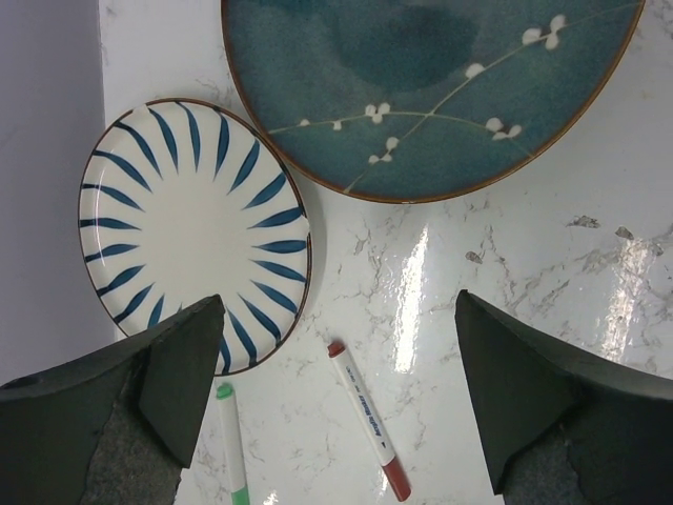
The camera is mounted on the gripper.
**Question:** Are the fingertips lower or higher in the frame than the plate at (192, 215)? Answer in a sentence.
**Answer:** In the frame, the fingertips appear lower than the plate at (192, 215).

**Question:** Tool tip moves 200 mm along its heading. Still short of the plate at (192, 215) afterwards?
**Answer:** No.

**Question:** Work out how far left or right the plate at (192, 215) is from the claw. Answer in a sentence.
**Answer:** The left/right displacement of the plate at (192, 215) relative to the tool tip is 109 mm to the left.

